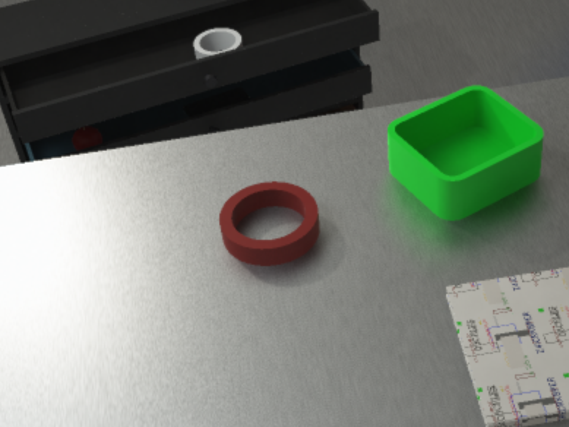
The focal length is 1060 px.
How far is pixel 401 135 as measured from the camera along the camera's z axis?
3.722 ft

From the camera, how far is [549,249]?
1.036 meters

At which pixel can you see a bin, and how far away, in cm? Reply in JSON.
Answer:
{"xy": [461, 146], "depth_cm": 116.2}

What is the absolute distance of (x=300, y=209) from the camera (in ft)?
3.631

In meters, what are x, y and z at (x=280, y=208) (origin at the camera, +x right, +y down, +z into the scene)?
(-0.004, -0.006, 1.123)

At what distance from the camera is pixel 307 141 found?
3.944 ft

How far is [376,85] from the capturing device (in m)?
2.743

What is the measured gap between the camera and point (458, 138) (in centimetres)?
117.4

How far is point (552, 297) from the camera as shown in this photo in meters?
0.974

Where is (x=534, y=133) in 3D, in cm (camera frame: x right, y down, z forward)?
(26.3, -8.4, 109.5)

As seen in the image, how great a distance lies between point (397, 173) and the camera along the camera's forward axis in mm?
1131
